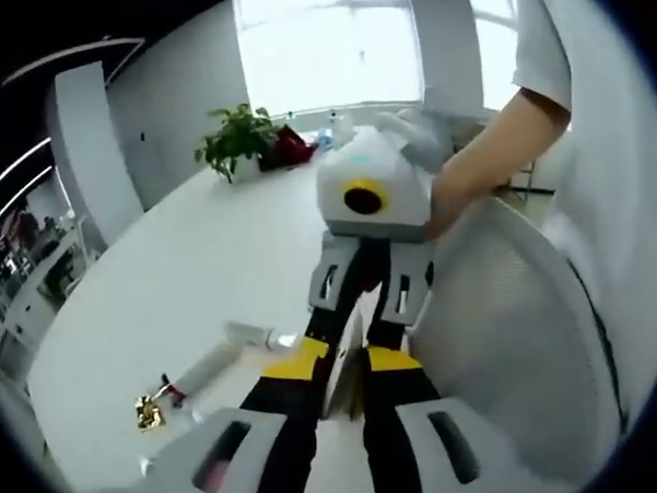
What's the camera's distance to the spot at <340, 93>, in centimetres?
Its depth is about 191.8 cm.
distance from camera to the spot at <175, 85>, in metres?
It's roughly 1.818 m from the lens.
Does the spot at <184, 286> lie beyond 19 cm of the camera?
yes
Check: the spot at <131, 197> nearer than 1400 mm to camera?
no
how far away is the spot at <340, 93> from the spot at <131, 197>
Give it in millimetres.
They're about 2738 mm apart.
